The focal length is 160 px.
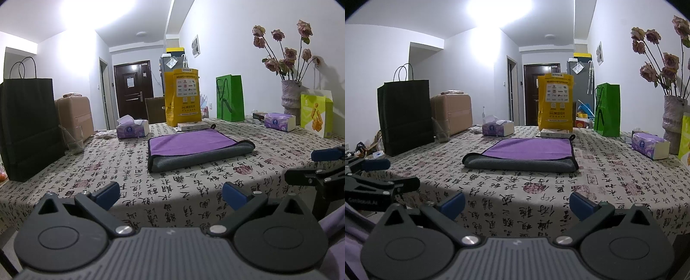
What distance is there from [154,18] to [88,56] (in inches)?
65.19

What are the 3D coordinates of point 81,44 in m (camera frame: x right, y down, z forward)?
(-1.795, -1.974, 2.377)

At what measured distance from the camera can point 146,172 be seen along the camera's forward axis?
1.213 ft

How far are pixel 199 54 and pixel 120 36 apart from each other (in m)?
2.54

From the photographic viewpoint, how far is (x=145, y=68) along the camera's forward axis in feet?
15.12

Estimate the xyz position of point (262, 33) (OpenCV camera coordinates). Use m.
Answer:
(0.482, -0.587, 0.607)

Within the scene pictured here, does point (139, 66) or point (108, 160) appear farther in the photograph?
point (139, 66)

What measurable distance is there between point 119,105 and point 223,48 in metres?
3.94

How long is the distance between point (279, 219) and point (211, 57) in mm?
2257

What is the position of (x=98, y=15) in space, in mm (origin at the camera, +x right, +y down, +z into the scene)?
(-1425, -2507, 2152)

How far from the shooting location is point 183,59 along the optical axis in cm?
313.9

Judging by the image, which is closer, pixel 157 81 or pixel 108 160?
pixel 108 160

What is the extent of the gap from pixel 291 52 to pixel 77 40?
349.5 centimetres

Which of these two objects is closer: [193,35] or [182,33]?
[193,35]

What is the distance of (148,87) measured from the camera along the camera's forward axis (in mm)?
4732

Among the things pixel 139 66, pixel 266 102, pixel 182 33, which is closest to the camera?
pixel 266 102

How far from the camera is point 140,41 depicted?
400.6 cm

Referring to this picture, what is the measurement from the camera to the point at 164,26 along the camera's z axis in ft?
10.57

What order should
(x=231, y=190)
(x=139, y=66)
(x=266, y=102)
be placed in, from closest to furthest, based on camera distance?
(x=231, y=190), (x=266, y=102), (x=139, y=66)

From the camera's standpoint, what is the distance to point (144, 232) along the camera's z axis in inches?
2.22

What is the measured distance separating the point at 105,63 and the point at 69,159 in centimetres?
417.0

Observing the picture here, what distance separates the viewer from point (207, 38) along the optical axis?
6.022ft

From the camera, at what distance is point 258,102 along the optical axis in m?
1.16
